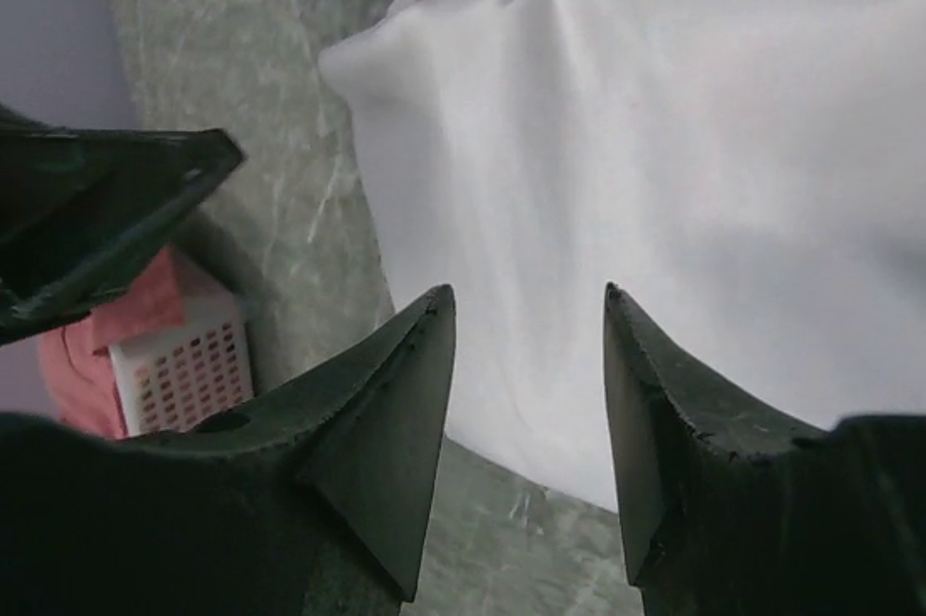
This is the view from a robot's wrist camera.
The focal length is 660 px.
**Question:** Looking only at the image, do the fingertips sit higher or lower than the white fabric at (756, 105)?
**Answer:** Lower.

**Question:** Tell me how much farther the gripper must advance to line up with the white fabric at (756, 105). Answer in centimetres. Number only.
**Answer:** 5.7

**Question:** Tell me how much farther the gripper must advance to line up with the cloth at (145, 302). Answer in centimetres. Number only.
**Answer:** 15.8

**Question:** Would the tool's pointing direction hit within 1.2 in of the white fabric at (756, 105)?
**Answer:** No.

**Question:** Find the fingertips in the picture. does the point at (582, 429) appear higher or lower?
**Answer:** Lower.

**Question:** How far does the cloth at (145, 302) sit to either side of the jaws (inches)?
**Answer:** 10.6 left

